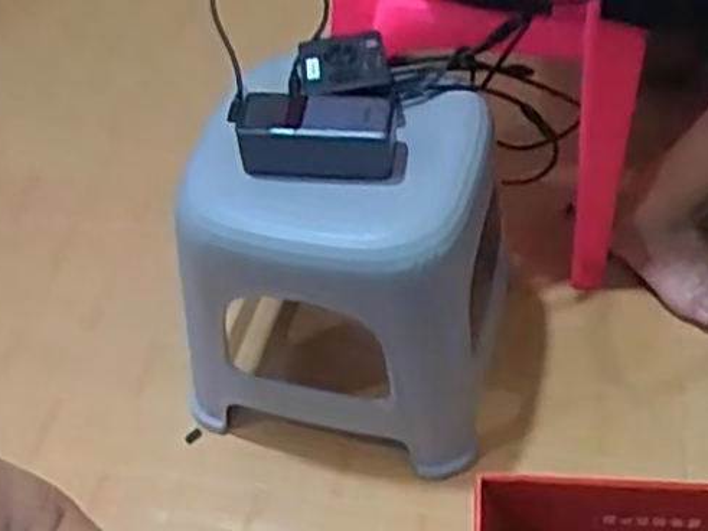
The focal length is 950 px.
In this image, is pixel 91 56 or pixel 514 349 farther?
pixel 91 56

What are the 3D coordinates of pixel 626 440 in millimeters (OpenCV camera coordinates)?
(299, 192, 1044)

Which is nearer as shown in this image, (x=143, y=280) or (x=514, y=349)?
(x=514, y=349)

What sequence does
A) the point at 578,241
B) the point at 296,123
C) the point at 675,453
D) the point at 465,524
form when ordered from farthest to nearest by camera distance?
the point at 578,241, the point at 675,453, the point at 465,524, the point at 296,123

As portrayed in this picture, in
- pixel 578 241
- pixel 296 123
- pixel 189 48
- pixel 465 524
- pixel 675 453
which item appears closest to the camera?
pixel 296 123

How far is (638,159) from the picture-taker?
108.0 cm

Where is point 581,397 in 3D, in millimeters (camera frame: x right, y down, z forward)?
(254, 147, 1062)

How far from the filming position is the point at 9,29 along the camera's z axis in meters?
1.607

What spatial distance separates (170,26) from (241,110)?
2.343ft

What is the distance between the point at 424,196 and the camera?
81.9 centimetres

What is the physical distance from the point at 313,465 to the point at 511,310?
10.46 inches

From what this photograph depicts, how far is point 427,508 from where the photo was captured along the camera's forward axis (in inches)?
37.26

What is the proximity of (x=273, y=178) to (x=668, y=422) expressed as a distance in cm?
52.8

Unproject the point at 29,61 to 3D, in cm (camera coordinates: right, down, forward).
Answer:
(-54.5, -34.3, 160.1)

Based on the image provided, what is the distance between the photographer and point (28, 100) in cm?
159.8

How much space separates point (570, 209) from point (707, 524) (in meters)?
0.541

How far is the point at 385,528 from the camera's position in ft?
3.152

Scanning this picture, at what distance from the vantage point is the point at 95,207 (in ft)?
5.163

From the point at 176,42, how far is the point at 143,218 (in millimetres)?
283

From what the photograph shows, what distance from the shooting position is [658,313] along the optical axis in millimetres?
1063

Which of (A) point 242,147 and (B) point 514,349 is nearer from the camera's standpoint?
(A) point 242,147

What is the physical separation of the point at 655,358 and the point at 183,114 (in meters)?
0.836

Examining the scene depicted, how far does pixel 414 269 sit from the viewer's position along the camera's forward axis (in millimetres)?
780
